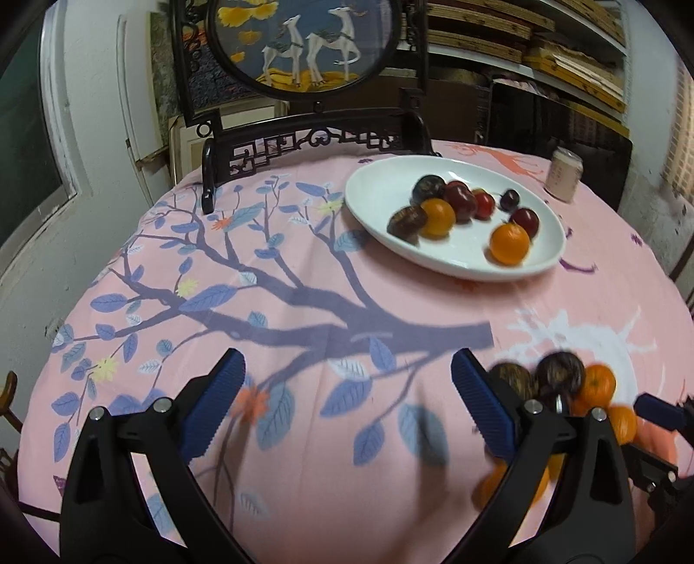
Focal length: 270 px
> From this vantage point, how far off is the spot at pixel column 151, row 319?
0.193 metres
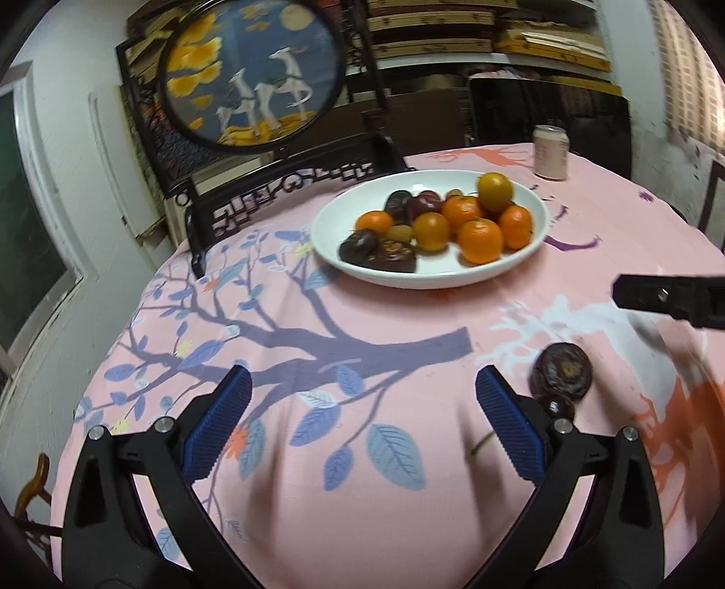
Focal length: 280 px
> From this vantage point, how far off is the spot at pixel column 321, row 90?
0.371 metres
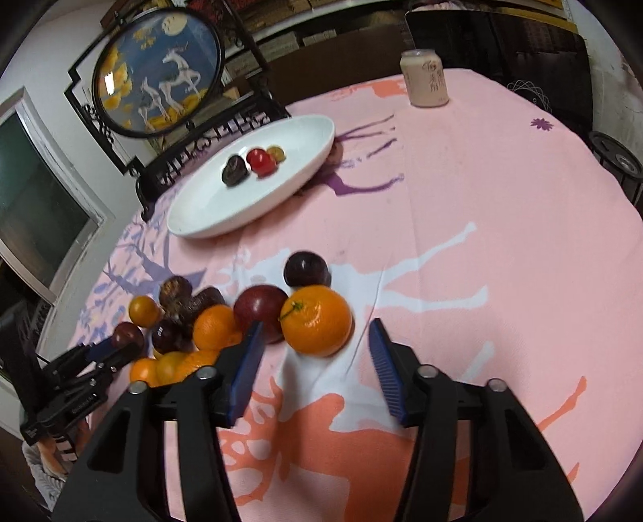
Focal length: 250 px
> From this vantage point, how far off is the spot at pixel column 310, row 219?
0.224 metres
